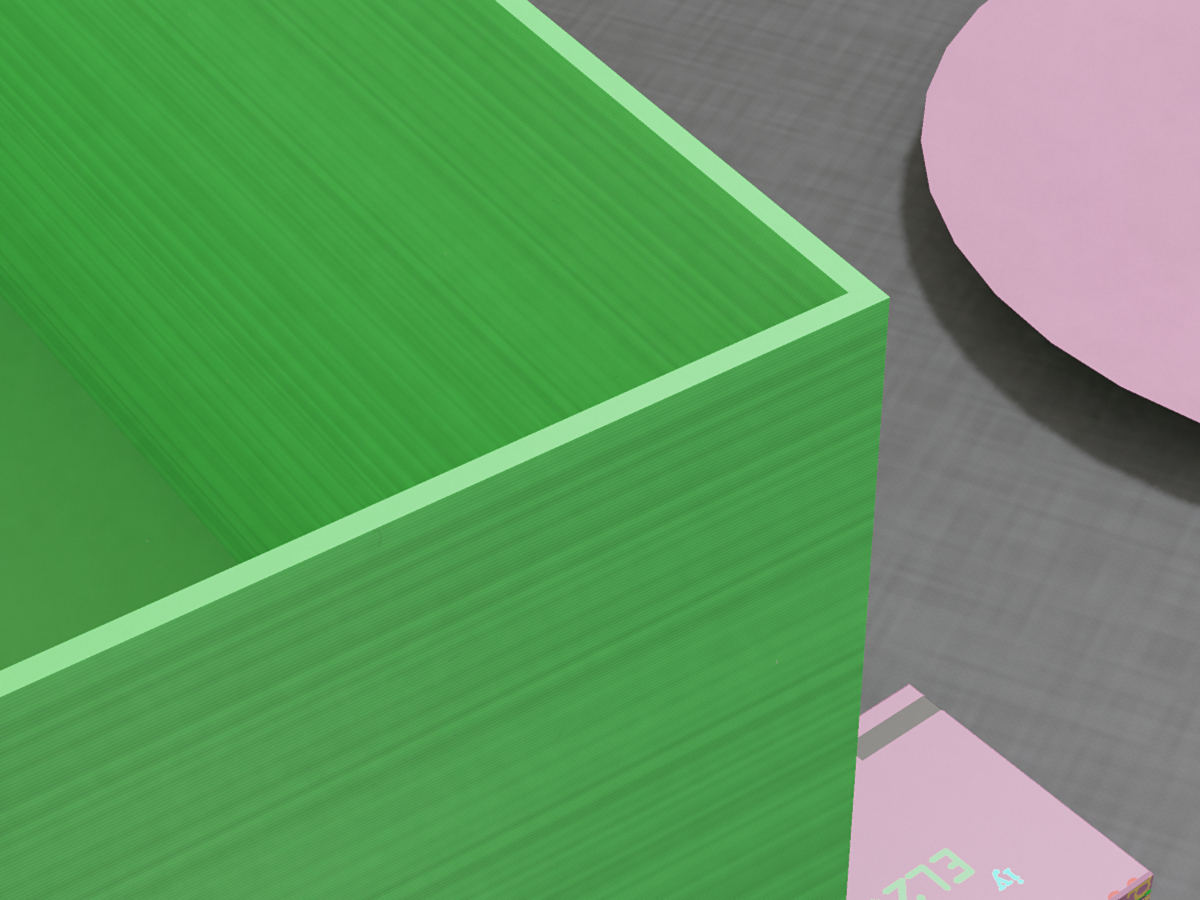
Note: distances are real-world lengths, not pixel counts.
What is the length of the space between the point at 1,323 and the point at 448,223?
0.266 m

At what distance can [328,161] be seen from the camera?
609mm

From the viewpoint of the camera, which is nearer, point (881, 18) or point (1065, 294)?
point (1065, 294)

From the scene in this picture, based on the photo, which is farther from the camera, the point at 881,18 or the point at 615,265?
the point at 881,18

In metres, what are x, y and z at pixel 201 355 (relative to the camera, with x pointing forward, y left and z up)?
(0.710, 0.088, 0.021)

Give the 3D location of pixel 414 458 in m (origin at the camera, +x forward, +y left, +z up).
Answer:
(0.630, 0.036, -0.002)

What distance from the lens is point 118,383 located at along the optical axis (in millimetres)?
766

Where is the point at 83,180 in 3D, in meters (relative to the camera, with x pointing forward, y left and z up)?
(0.731, 0.118, 0.061)

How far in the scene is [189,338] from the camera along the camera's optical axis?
2.336 ft

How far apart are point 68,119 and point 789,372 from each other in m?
0.306

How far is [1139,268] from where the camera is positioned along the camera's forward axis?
82.1 cm

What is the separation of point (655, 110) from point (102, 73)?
0.742 feet

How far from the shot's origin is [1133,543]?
2.465 feet

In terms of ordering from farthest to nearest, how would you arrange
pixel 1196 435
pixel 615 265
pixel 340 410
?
pixel 1196 435, pixel 340 410, pixel 615 265

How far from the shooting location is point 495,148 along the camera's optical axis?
0.547 m

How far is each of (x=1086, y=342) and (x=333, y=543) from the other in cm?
38.5

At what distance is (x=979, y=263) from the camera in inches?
31.51

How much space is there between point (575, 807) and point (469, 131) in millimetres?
127

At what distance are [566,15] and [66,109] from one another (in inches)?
9.11

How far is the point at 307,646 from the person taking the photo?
435 millimetres

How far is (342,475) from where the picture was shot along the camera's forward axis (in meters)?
0.666

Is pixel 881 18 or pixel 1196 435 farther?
pixel 881 18

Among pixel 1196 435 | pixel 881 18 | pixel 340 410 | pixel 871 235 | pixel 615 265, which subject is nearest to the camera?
pixel 615 265
